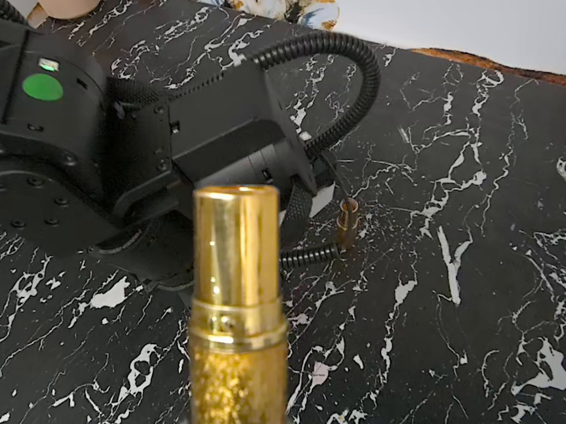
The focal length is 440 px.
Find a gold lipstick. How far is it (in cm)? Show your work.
Pixel: (235, 317)
Edge pixels: (190, 358), (286, 358)
Apparent size = 286 - 190 = 96 px
Physical size ≈ 1.8 cm
Depth = focal length × physical size / apparent size = 440 × 1.8 / 96 = 8.2 cm
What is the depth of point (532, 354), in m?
0.369
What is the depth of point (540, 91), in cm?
54.9
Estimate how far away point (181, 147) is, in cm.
20.0
